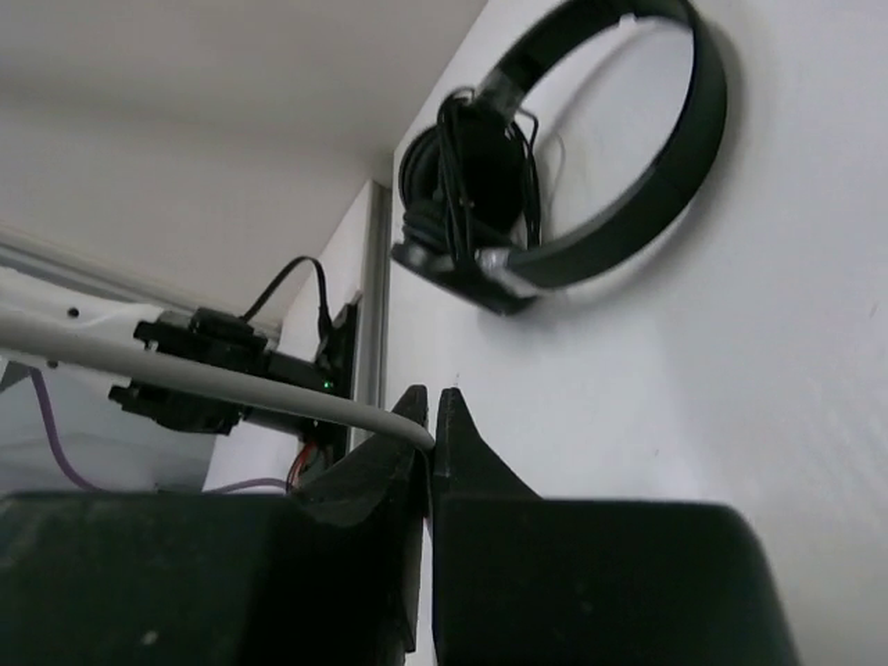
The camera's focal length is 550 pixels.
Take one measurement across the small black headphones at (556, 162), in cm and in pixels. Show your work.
Real span ≈ 14.8 cm
Edge pixels: (421, 275), (711, 35)
Span in pixels = √((711 − 421)² + (275 − 35)²) = 376 px
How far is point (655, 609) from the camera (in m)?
0.029
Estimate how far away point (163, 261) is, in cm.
69.8
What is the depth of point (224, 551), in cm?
3.1
